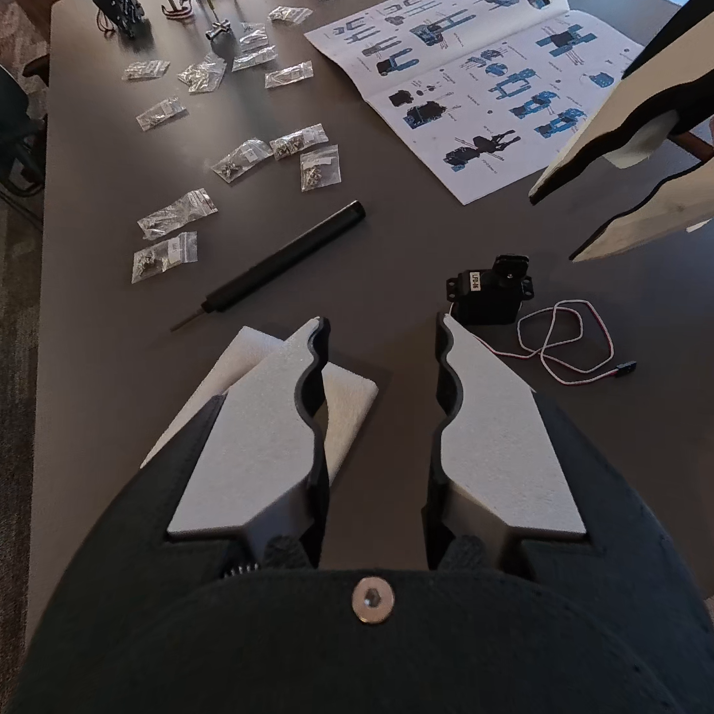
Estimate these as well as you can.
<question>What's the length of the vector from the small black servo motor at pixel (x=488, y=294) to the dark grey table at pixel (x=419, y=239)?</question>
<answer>Somewhere around 10.3 cm.</answer>
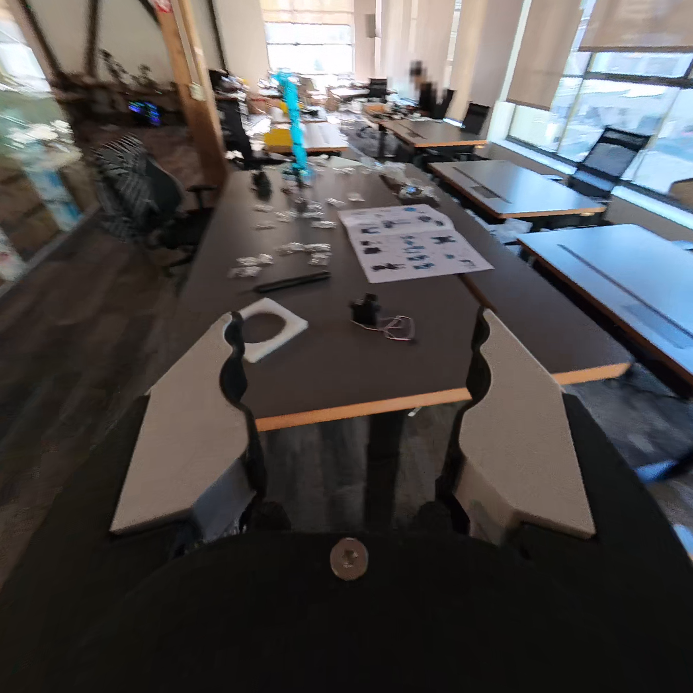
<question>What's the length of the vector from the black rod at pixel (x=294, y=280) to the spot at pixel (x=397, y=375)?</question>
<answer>Somewhere around 31.1 cm.</answer>
